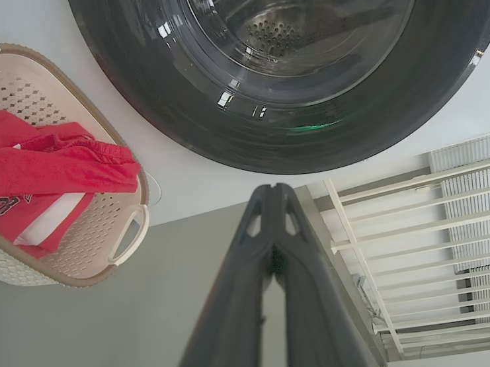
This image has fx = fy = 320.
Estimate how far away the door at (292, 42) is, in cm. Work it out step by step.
Physical size: about 46.3 cm
Endpoints: (86, 42), (489, 42)
Apparent size = 489 - 86 = 403 px
Depth = focal length * physical size / apparent size = 320 * 46.3 / 403 = 36.8 cm
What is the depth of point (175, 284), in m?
0.78
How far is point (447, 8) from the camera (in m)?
0.36
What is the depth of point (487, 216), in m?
1.52
